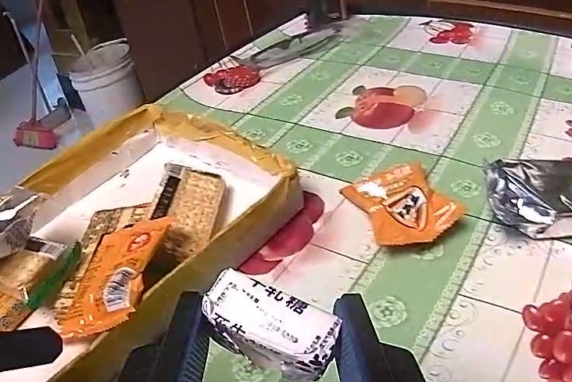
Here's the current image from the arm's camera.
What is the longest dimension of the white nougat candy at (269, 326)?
3 cm

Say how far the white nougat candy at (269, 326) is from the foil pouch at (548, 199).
24 cm

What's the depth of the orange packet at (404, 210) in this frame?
31 cm

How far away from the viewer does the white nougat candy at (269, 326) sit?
11 cm

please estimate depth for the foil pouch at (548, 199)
27 cm

